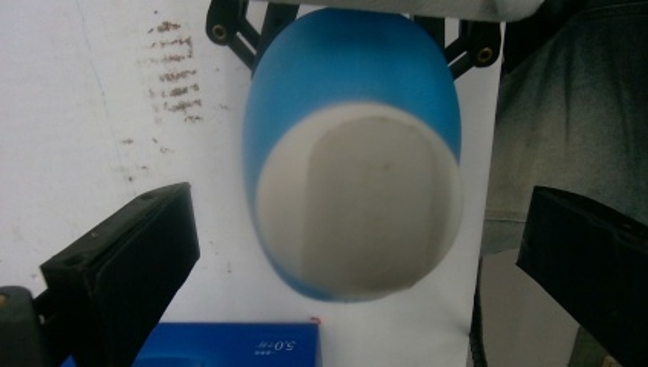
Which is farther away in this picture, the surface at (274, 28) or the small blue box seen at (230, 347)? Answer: small blue box seen at (230, 347)
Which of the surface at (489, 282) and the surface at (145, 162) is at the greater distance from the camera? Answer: surface at (489, 282)
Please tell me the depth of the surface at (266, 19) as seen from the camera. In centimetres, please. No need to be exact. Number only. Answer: 9
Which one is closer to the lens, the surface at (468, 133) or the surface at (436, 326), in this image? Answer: surface at (468, 133)
